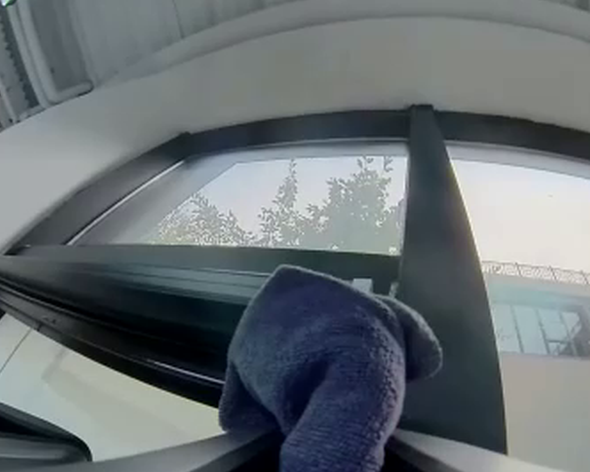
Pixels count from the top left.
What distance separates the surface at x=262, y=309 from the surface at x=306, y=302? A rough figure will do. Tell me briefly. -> Looks like 21mm.
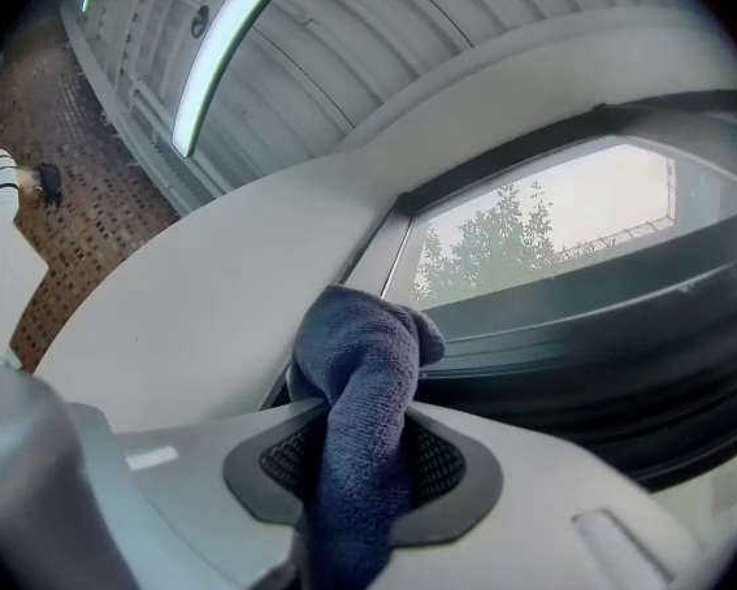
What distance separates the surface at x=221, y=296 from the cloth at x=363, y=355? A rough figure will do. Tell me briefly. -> Looks like 261mm.
